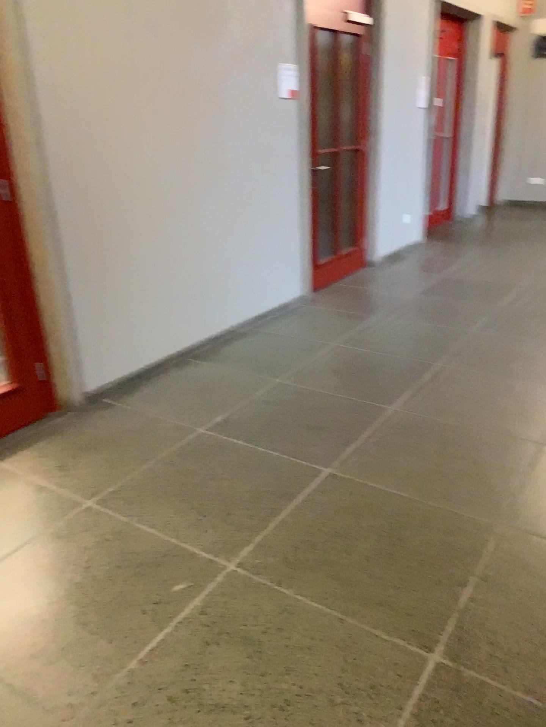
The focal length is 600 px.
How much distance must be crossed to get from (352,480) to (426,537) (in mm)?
423

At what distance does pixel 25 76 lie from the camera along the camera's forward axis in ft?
8.62

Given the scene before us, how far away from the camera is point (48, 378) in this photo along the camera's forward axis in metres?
3.04

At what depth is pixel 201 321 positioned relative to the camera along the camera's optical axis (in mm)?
3982

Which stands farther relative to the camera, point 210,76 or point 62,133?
point 210,76

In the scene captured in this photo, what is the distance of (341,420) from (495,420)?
0.73m

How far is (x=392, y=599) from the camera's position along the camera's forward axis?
1.82 metres

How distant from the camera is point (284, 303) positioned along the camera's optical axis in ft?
15.6

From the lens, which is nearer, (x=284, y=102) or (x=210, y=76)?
(x=210, y=76)

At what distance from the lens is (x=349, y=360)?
362 cm

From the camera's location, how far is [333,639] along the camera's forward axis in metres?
1.69

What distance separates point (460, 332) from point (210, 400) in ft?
6.04

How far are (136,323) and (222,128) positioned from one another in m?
1.41

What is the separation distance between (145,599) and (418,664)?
32.2 inches

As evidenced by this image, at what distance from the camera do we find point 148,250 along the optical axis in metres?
3.45

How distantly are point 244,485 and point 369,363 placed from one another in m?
1.42

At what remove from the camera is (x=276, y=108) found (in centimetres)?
433

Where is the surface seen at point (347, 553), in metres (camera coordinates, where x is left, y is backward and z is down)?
(-0.25, -2.02, 0.66)

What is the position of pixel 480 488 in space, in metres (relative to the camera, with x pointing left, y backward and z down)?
(-0.81, -2.35, 0.52)

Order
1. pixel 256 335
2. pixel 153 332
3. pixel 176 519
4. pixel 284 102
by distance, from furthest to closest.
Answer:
pixel 284 102 > pixel 256 335 > pixel 153 332 > pixel 176 519

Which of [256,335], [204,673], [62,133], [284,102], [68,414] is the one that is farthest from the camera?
[284,102]

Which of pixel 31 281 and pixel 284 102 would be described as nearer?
pixel 31 281

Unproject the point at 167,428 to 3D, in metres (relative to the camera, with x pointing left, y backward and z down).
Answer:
(0.50, -2.88, 0.35)
